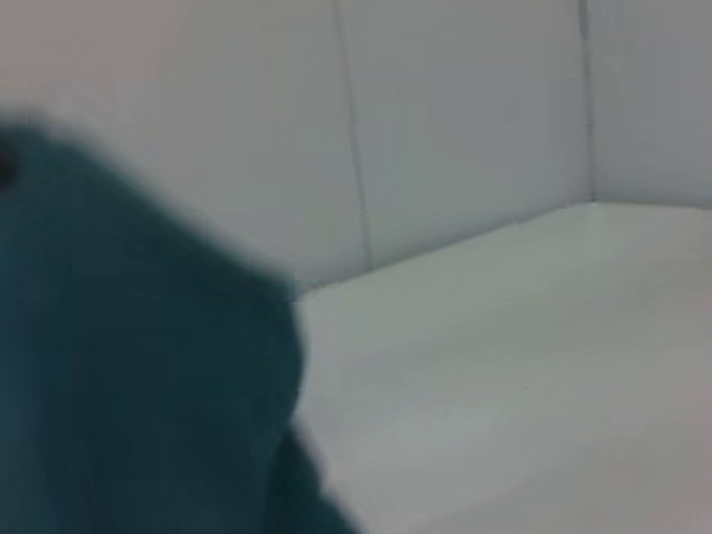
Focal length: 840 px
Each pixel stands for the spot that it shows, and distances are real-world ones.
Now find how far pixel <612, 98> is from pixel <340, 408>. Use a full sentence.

A straight line from pixel <340, 408> to pixel <612, 98> would be 72.0cm long.

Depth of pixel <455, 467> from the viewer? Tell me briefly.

Pixel <455, 467> appears at a camera distance of 50.0cm.

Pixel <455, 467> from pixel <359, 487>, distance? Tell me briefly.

The straight-line distance between pixel <455, 467> and pixel <359, 487> is 5.9cm.

